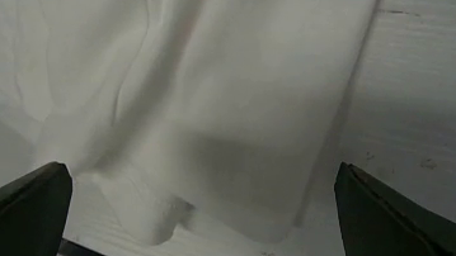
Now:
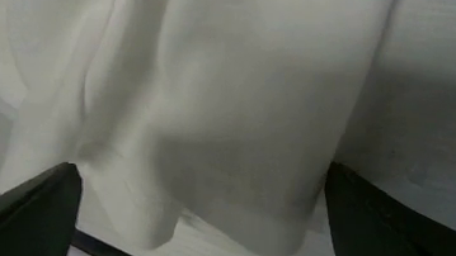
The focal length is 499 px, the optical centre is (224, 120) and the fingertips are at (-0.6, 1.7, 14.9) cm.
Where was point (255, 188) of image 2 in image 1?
[253, 187]
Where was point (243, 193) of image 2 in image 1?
[242, 192]
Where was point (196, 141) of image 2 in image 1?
[203, 150]
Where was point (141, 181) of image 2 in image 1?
[151, 184]
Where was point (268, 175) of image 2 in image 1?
[266, 176]
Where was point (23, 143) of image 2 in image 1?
[53, 152]
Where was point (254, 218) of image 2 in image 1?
[253, 214]
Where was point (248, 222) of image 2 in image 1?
[247, 218]
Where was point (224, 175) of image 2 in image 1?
[226, 177]
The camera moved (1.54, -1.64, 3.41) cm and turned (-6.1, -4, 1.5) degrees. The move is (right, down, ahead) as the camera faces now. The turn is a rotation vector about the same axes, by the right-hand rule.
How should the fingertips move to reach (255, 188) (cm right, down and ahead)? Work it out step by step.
Match in image 1: (253, 187)
Lens distortion: small
Corrected for the turn = (253, 187) rotated by (6.1, 4, -1.5) degrees = (289, 132)
Shift in y = 132 - 188 = -56 px
Pixels from centre = 132 - 120 = 12 px
Depth = (focal length * move down - pixels from centre * move ahead) / shift = (499 * (-1.64) - 12 * 3.41) / (-56) = (-818.36 - 40.92) / (-56) = -859.28 / (-56) = 15.3 cm
Right of the camera = (x - centre x) * depth / focal length = (255 - 224) * 15.3 / 499 = 1.0 cm
Down from the camera = (y - centre y) * depth / focal length = (188 - 120) * 15.3 / 499 = 2.1 cm
Offset = (right, down, depth) - fingertips = (1.0, 2.1, 15.3) - (-0.6, 1.7, 14.9) = (1.6, 0.4, 0.4) cm
Between the fingers? yes
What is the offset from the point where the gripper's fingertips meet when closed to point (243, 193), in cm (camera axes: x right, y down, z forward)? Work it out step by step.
Match in image 1: (242, 192)
Lens distortion: small
Corrected for the turn = (242, 192) rotated by (6.1, 4, -1.5) degrees = (278, 138)
Shift in y = 138 - 193 = -55 px
Pixels from centre = 138 - 120 = 18 px
Depth = (focal length * move down - pixels from centre * move ahead) / shift = (499 * (-1.64) - 18 * 3.41) / (-55) = (-818.36 - 61.38) / (-55) = -879.74 / (-55) = 16.0 cm
Right of the camera = (x - centre x) * depth / focal length = (243 - 224) * 16.0 / 499 = 0.6 cm
Down from the camera = (y - centre y) * depth / focal length = (193 - 120) * 16.0 / 499 = 2.3 cm
Offset = (right, down, depth) - fingertips = (0.6, 2.3, 16.0) - (-0.6, 1.7, 14.9) = (1.2, 0.6, 1.1) cm
Between the fingers? maybe
